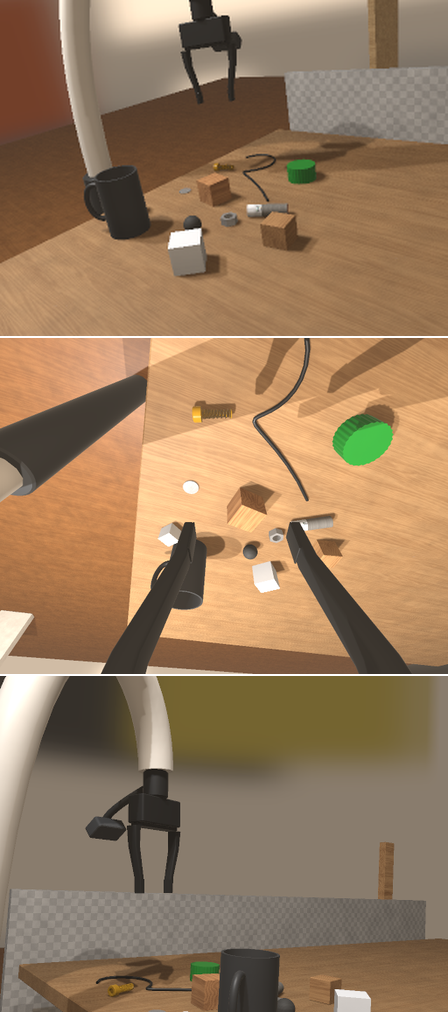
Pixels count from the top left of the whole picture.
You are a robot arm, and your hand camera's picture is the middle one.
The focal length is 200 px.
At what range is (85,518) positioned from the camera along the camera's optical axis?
3.964ft

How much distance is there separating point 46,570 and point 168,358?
2.027 m

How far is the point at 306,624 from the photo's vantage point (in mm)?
713

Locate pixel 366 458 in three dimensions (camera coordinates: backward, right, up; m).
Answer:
(-0.260, 0.187, 0.062)

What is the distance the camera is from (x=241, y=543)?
420 millimetres

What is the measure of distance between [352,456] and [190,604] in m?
0.358

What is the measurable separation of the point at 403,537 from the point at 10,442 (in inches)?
27.48

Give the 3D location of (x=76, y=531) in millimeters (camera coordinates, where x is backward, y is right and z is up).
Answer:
(-1276, -953, -160)

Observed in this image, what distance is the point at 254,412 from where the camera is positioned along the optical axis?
9.94 inches

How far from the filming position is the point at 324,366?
0.222 meters

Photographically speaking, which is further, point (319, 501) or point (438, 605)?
point (438, 605)

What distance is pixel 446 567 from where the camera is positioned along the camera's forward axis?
481 mm

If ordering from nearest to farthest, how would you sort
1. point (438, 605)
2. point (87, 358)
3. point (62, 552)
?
point (438, 605), point (87, 358), point (62, 552)

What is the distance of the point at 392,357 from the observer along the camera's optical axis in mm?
217

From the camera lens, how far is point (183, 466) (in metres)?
0.302

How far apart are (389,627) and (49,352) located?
61.73 inches
